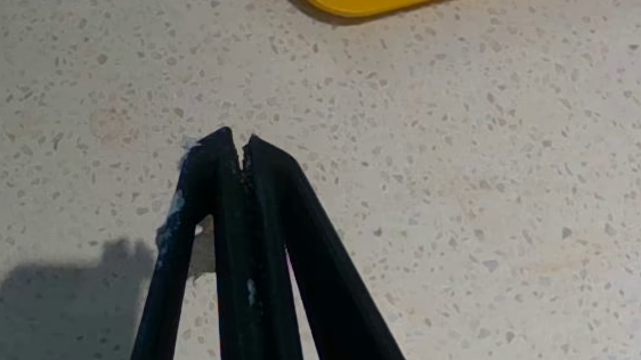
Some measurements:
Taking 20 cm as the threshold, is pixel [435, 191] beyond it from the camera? Yep.
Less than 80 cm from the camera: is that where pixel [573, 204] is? Yep.
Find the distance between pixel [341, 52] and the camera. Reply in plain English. Pixel [341, 52] sits about 33.8 cm away.
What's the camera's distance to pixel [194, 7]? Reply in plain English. Close to 33.4 cm.
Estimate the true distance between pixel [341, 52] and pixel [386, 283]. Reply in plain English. Estimated: 10.4 cm.
